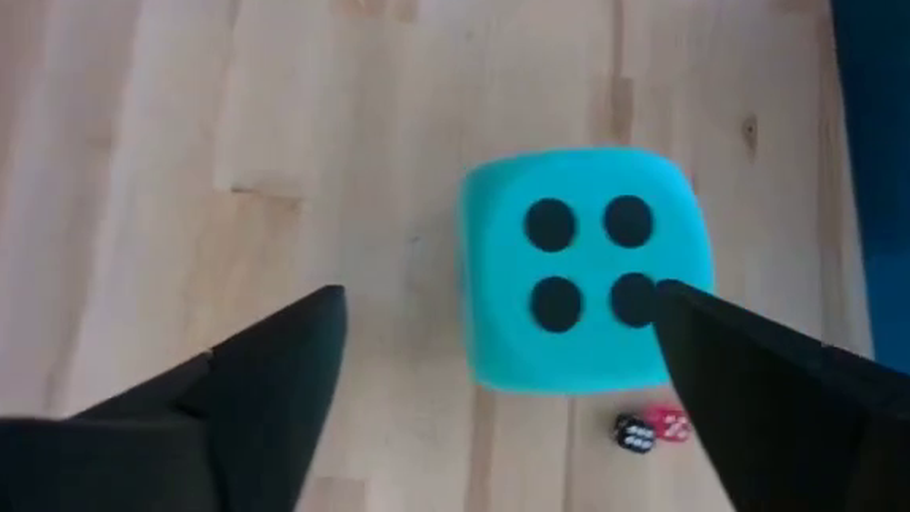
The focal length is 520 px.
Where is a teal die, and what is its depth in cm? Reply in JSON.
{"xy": [584, 224], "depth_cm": 16.5}
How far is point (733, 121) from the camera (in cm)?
25.8
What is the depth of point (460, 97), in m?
0.251
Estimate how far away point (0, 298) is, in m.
0.226
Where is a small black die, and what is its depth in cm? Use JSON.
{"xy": [633, 431], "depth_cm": 22.3}
